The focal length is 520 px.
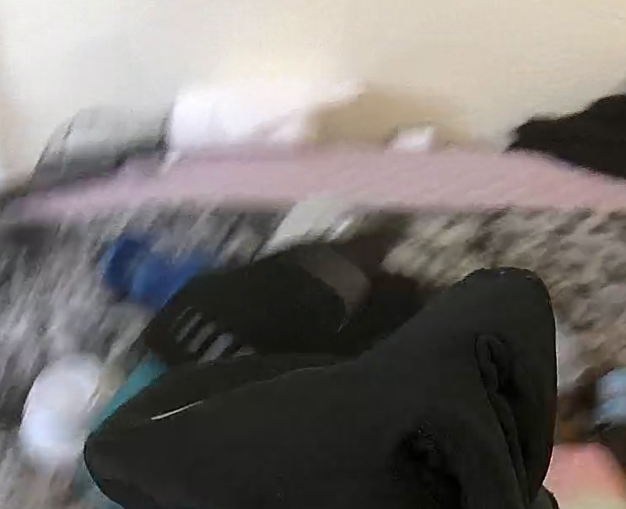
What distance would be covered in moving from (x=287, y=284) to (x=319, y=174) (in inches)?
13.50

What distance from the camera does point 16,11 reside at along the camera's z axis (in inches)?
26.99

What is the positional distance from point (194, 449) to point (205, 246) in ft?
1.300

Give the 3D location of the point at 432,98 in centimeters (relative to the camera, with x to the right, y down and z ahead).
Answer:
(13.7, -18.9, 67.5)

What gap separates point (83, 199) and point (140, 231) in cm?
12.2

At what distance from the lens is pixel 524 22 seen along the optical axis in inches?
24.11

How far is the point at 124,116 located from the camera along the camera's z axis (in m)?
0.740

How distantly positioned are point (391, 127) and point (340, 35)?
0.130 meters

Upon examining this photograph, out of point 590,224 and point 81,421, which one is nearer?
point 81,421

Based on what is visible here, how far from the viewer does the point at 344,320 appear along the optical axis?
277 millimetres

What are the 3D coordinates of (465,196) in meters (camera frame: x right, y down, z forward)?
(0.143, -0.057, 0.541)

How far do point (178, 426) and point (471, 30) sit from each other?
0.640 metres

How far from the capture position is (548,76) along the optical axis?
25.07 inches

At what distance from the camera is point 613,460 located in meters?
0.243

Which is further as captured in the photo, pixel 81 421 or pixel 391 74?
pixel 391 74

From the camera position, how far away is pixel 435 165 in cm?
60.9

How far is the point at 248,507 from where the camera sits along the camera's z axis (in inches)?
3.39

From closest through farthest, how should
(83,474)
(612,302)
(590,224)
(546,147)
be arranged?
(83,474)
(612,302)
(590,224)
(546,147)

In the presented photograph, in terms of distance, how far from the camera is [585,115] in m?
0.636

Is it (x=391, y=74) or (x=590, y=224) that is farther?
(x=391, y=74)

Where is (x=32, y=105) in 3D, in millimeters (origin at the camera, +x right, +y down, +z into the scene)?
(-405, -217, 747)

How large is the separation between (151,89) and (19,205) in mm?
237

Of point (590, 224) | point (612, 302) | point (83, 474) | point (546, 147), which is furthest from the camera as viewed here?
point (546, 147)
